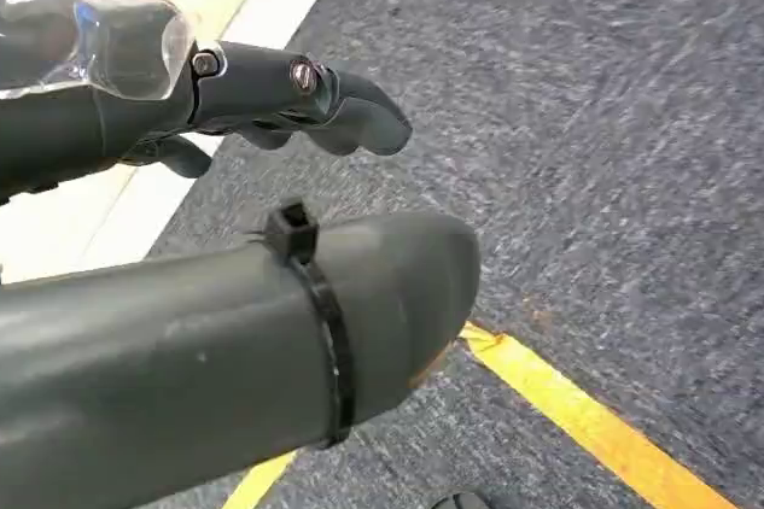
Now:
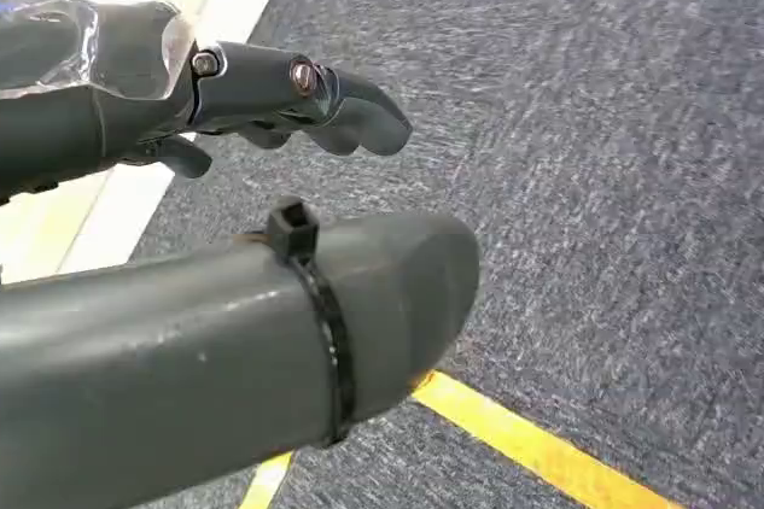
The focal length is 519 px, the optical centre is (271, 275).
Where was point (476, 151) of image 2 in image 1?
[600, 98]
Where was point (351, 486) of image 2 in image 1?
[396, 433]
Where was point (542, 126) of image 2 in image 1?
[691, 75]
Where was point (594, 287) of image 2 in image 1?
[712, 273]
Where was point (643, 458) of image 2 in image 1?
[727, 466]
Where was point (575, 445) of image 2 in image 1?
[648, 438]
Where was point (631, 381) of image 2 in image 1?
[733, 383]
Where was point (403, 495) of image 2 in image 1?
[449, 451]
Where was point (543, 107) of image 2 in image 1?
[698, 53]
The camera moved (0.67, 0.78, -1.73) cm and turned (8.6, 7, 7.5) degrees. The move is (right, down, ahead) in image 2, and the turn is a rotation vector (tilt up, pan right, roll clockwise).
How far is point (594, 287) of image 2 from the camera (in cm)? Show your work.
Same point in image 1: (712, 273)
Lens distortion: too large to triangulate
Depth ≈ 42.4 cm
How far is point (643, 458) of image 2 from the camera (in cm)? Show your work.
Same point in image 1: (727, 466)
Lens distortion: too large to triangulate
Depth ≈ 37.4 cm
